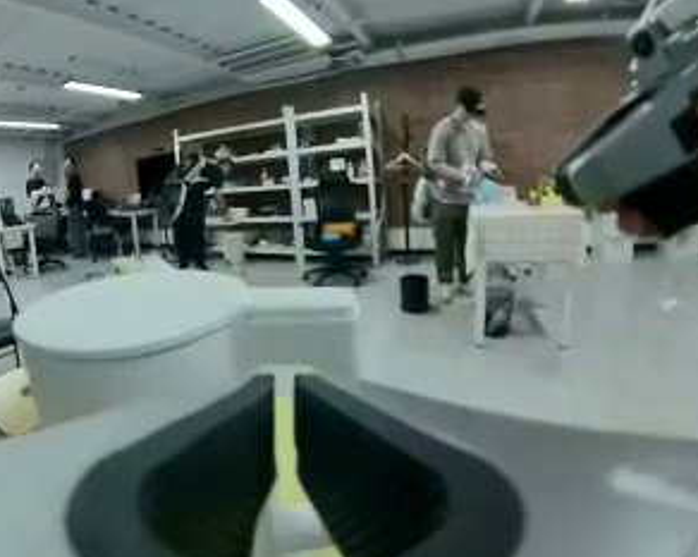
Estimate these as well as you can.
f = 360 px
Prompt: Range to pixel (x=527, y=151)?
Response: 3948 millimeters.

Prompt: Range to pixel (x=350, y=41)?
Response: 3661 millimeters.

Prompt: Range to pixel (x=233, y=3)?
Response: 2650 millimeters.

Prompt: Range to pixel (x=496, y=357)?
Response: 2137 millimeters.

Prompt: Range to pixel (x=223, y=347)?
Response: 158 millimeters.

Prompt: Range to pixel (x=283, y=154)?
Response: 4214 millimeters.

